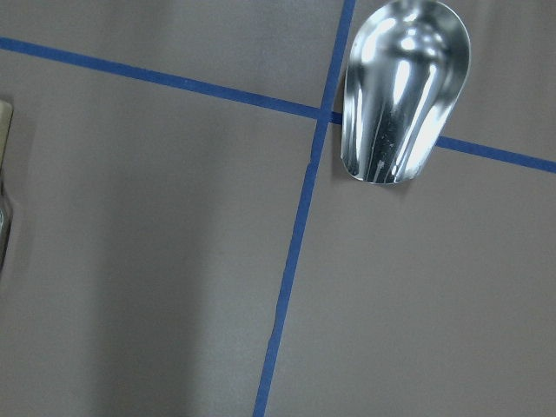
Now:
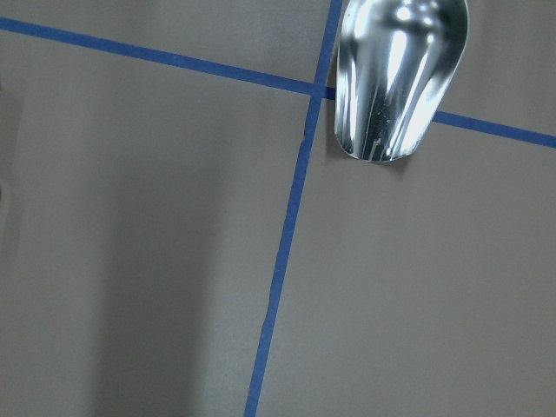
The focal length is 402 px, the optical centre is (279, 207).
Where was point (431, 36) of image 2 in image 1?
[433, 65]
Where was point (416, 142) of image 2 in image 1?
[419, 167]
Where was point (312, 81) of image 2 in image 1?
[318, 106]
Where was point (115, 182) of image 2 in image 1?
[125, 201]
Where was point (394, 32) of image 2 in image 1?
[399, 60]
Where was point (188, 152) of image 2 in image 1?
[197, 173]
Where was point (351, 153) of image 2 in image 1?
[356, 175]
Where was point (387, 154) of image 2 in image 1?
[391, 177]
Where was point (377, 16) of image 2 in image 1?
[383, 45]
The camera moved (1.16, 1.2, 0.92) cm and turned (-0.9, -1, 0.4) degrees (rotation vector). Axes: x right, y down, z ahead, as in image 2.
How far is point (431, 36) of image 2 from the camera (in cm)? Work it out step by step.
In image 1: (433, 65)
Lens distortion: small
With the camera's turn undone = (433, 65) rotated by (0.9, 1, -0.4) degrees = (441, 56)
Shift in y = 56 − 36 = 20 px
Pixels from centre = 56 − 207 = -151 px
Depth = (focal length × move down − pixels from centre × move ahead) / shift = (402 × 1.2 − (-151) × 0.92) / 20 = (482.4 − (-138.92)) / 20 = 621.32 / 20 = 31.1 cm
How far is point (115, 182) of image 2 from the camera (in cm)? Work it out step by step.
In image 1: (125, 201)
Lens distortion: small
With the camera's turn undone = (125, 201) rotated by (0.9, 1, -0.4) degrees = (133, 196)
Shift in x = 133 − 115 = 18 px
Pixels from centre = 133 − 279 = -146 px
Depth = (focal length × move right − pixels from centre × move ahead) / shift = (402 × 1.16 − (-146) × 0.92) / 18 = (466.32 − (-134.32)) / 18 = 600.64 / 18 = 33.4 cm
